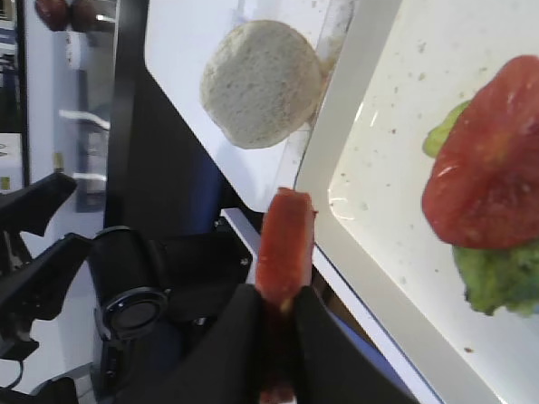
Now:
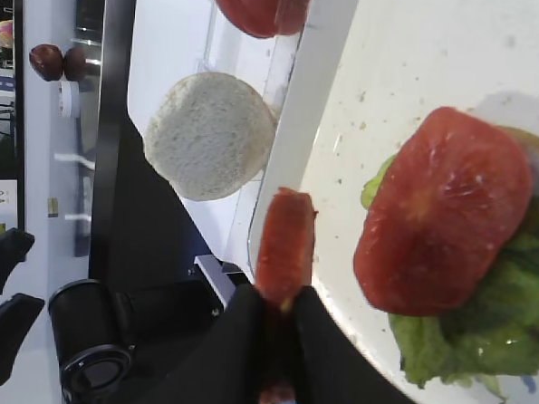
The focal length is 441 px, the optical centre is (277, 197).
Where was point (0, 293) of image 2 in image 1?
[42, 235]
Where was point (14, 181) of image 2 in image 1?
[18, 135]
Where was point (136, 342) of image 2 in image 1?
[171, 286]
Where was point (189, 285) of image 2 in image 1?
[215, 236]
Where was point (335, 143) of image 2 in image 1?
[390, 94]
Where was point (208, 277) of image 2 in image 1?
[236, 229]
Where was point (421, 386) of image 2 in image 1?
[489, 313]
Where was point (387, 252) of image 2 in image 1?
[459, 192]
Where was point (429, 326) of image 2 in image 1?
[497, 260]
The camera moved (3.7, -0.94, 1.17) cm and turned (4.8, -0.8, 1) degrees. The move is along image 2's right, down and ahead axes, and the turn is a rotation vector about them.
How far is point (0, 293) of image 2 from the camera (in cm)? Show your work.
Same point in image 1: (42, 235)
Lens distortion: small
With the camera's turn undone = (42, 235) rotated by (-4.8, 0.8, -1) degrees = (48, 276)
Parallax in x = 48 - 0 = 48 px
Pixels from centre = 48 - 277 = -229 px
Depth = (focal length * move right - pixels from centre * move ahead) / parallax = (441 * 3.7 - (-229) * 1.17) / 48 = (1631.7 - (-267.93)) / 48 = 1899.63 / 48 = 39.6 cm
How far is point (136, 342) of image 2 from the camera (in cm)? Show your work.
Same point in image 1: (171, 286)
Lens distortion: small
With the camera's turn undone = (171, 286) rotated by (-4.8, 0.8, -1) degrees = (177, 327)
Parallax in x = 177 - 136 = 41 px
Pixels from centre = 177 - 277 = -100 px
Depth = (focal length * move right - pixels from centre * move ahead) / parallax = (441 * 3.7 - (-100) * 1.17) / 41 = (1631.7 - (-117)) / 41 = 1748.7 / 41 = 42.7 cm
